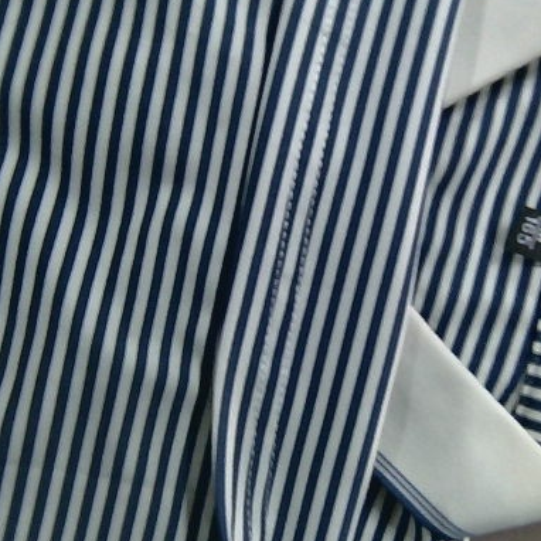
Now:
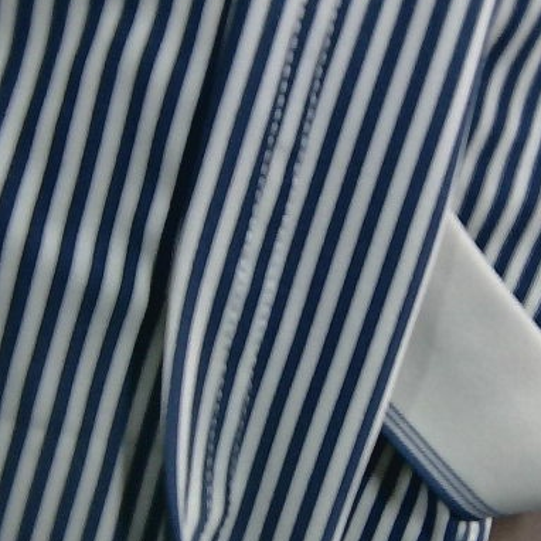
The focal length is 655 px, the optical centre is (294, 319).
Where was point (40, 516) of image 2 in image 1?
out of view
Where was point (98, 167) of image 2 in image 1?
[161, 298]
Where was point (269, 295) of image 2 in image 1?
[284, 379]
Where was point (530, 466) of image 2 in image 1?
[489, 496]
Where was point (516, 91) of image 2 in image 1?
[459, 214]
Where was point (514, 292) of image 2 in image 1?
[469, 365]
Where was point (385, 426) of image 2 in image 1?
[377, 471]
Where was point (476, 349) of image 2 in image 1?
[441, 409]
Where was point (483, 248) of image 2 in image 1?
[442, 333]
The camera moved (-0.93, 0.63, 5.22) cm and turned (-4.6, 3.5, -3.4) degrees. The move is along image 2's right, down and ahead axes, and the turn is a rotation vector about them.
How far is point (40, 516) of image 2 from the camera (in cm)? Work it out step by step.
Same point in image 1: out of view, so can't triangulate
Estimated depth ≈ 13.0 cm
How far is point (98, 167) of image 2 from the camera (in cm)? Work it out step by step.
Same point in image 1: (161, 298)
Lens distortion: small
Without the rotation = (161, 298) rotated by (4.6, -3.5, 3.4) degrees = (121, 235)
Parallax in y = 235 − 167 = 68 px
Pixels from centre = 235 − 319 = -84 px
Depth = (focal length × move down − pixels from centre × move ahead) / parallax = (655 × 0.63 − (-84) × 5.22) / 68 = (412.65 − (-438.48)) / 68 = 851.13 / 68 = 12.5 cm
